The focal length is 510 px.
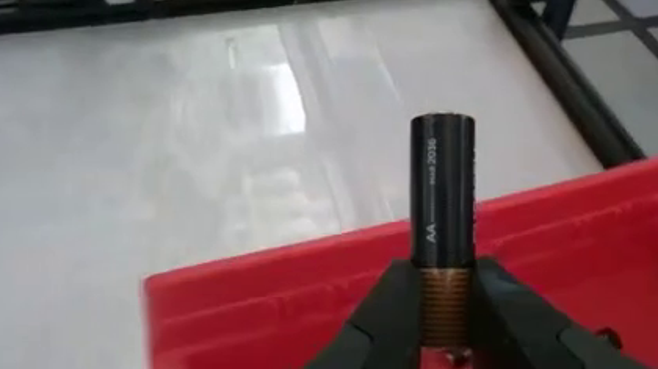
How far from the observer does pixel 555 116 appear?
372mm

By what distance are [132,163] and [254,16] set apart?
181 mm

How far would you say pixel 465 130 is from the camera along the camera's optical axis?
0.339 ft

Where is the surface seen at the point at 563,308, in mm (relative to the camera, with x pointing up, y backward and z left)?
(-69, -268, -131)

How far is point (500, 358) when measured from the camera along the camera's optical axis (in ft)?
0.235

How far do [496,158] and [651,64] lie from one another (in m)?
1.740

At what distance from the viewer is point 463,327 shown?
0.092 meters

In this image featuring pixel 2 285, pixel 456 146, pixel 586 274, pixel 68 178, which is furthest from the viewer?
pixel 68 178

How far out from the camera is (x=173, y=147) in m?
0.361

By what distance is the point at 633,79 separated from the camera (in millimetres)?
1645

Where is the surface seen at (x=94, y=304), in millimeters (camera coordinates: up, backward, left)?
(-65, -289, 126)

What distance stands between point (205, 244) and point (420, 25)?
270 mm

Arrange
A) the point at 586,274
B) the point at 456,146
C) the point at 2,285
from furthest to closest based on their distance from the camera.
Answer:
the point at 2,285 > the point at 586,274 > the point at 456,146

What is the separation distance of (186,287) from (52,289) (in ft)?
0.497

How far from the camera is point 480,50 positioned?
423 mm

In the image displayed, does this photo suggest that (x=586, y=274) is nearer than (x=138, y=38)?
Yes

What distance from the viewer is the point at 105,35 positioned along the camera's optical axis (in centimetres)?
44.2

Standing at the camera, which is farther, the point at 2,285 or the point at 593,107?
the point at 593,107

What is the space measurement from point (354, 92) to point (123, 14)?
0.212 metres

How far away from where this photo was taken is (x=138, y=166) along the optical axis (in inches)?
13.84

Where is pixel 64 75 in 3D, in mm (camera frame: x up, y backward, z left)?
(82, -412, 198)

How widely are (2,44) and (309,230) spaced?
30.7 cm
